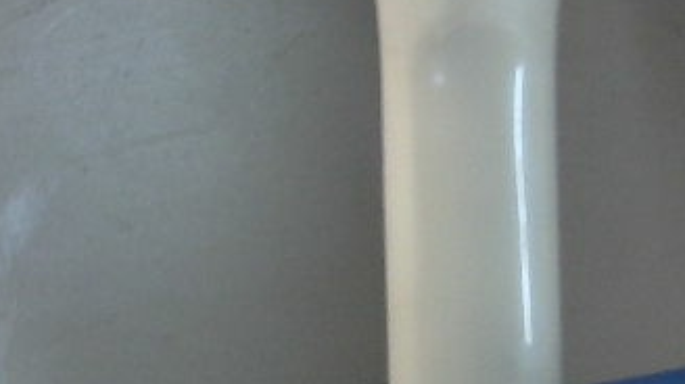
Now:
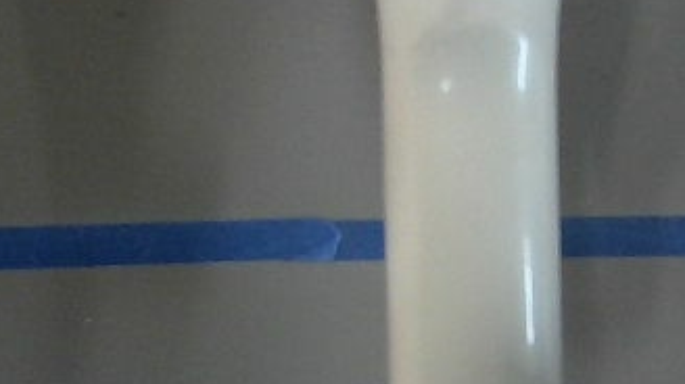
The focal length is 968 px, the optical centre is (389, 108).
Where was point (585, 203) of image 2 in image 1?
[583, 381]
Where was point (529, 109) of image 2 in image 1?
moved
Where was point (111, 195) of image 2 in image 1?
out of view
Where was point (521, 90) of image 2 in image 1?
moved
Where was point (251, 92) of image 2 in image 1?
[378, 358]
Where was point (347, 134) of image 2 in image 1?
hidden
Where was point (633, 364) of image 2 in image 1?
out of view
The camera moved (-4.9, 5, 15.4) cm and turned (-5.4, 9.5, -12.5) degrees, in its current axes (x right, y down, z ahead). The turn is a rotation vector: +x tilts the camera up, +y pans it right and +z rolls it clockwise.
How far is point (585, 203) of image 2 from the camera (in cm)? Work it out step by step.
In image 1: (583, 381)
Lens distortion: small
Corrected for the turn = (583, 381) rotated by (5.4, -9.5, 12.5) degrees = (367, 299)
Disparity in x = 367 − 585 = -218 px
Pixels from centre = 367 − 389 = -22 px
Depth = (focal length × move right − pixels from centre × move ahead) / disparity = (968 × (-4.9) − (-22) × 15.4) / (-218) = (-4743.2 − (-338.8)) / (-218) = -4404.4 / (-218) = 20.2 cm
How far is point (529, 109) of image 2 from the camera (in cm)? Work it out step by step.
In image 1: it moved, so can't triangulate
Estimated depth ≈ 12.1 cm
